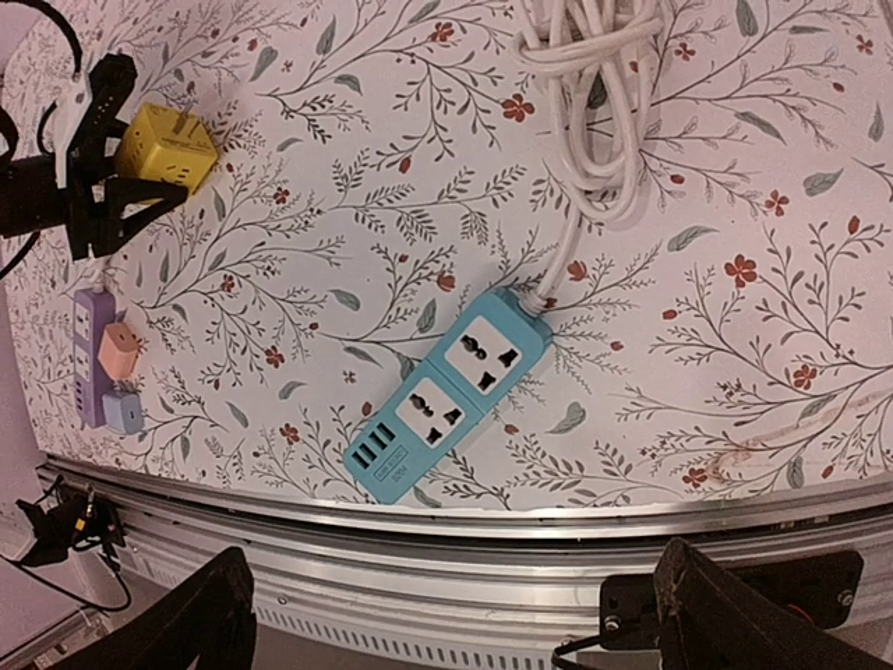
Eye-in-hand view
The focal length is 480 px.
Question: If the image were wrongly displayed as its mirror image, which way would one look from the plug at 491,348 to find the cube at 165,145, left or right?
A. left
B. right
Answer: B

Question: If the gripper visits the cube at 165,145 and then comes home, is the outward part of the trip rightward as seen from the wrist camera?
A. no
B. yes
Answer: A

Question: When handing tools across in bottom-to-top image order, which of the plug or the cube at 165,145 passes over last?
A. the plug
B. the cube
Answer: B

